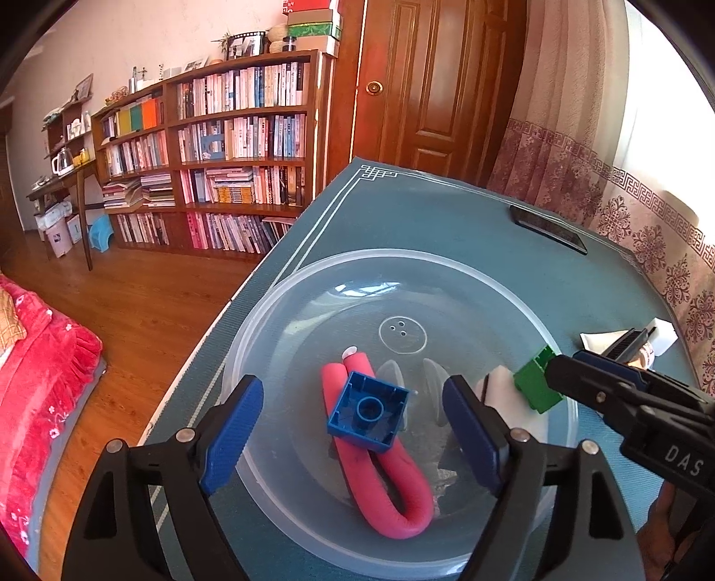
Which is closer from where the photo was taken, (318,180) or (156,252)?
(318,180)

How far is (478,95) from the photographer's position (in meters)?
0.866

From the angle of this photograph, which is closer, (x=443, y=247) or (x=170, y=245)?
(x=443, y=247)

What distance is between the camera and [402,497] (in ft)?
0.376

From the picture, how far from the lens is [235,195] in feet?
4.045

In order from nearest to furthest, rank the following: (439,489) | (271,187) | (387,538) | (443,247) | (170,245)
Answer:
(387,538) → (439,489) → (443,247) → (271,187) → (170,245)

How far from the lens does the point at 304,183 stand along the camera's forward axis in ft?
3.777

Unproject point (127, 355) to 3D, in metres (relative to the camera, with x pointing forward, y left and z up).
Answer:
(0.936, 1.040, -0.233)

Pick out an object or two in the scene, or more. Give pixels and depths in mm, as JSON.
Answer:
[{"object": "blue brick", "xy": [369, 414], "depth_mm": 125}, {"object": "folded pink foam tube", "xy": [415, 486], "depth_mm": 115}]

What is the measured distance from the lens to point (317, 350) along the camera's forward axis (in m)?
0.185

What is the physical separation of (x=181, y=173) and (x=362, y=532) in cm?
161.0

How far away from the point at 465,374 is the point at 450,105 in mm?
1253

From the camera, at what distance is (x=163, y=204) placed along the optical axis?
1.249 metres

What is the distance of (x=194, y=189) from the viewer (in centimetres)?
122.6

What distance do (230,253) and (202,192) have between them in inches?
15.57

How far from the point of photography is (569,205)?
0.613 metres

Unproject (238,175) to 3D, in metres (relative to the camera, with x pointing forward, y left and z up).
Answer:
(1.161, 0.558, 0.636)

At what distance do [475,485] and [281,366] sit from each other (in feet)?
0.466
